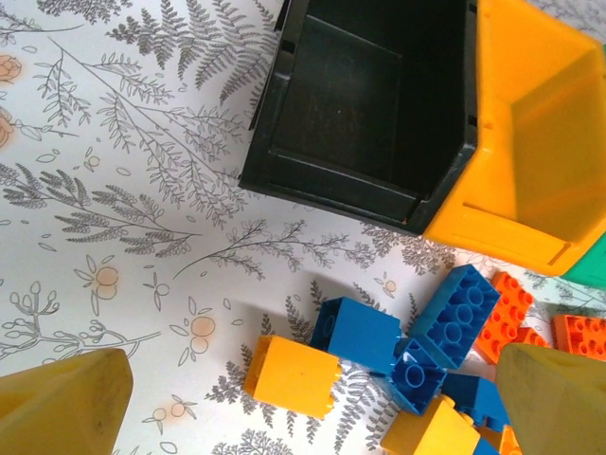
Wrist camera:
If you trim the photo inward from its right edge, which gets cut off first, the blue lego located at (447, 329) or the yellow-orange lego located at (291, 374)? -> the blue lego
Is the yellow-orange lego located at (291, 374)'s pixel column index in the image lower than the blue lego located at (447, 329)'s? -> yes
